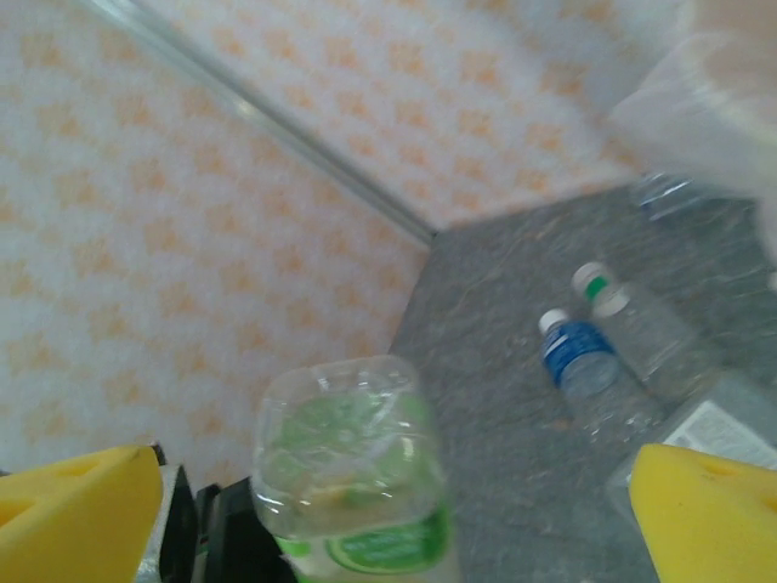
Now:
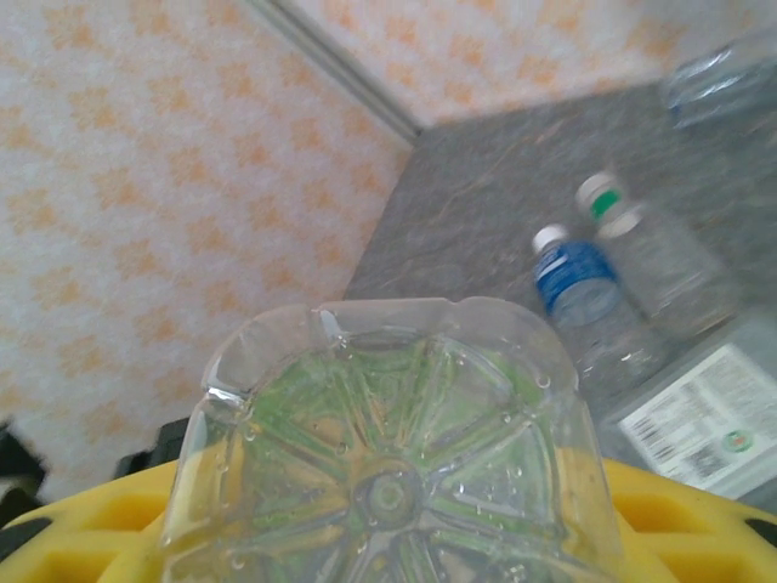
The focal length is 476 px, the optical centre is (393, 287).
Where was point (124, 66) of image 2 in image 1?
[186, 200]
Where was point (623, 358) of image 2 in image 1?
[627, 422]
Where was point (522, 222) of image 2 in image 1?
[530, 309]
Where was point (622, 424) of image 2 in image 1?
[629, 478]
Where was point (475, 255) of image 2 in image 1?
[491, 340]
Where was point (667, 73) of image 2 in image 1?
[636, 177]
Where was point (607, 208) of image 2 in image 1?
[598, 291]
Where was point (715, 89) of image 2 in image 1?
[674, 188]
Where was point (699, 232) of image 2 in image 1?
[681, 307]
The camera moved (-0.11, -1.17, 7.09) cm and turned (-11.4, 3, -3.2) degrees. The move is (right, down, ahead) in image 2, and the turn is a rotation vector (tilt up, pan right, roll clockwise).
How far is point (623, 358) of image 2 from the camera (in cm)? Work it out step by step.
Same point in image 1: (627, 422)
Lens distortion: small
Without the rotation = (627, 422) rotated by (11.4, -3, 3.2) degrees = (584, 333)
Disparity in x = 584 - 623 = -39 px
Pixels from centre = 584 - 393 = 191 px
Depth = (focal length * move right - pixels from centre * move ahead) / disparity = (476 * (-0.11) - 191 * 7.09) / (-39) = (-52.36 - 1354.19) / (-39) = -1406.55 / (-39) = 36.1 cm
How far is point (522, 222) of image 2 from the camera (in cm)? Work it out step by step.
Same point in image 1: (530, 309)
Lens distortion: small
Without the rotation = (530, 309) rotated by (11.4, -3, 3.2) degrees = (506, 221)
Disparity in x = 506 - 522 = -16 px
Pixels from centre = 506 - 393 = 113 px
Depth = (focal length * move right - pixels from centre * move ahead) / disparity = (476 * (-0.11) - 113 * 7.09) / (-16) = (-52.36 - 801.17) / (-16) = -853.53 / (-16) = 53.3 cm
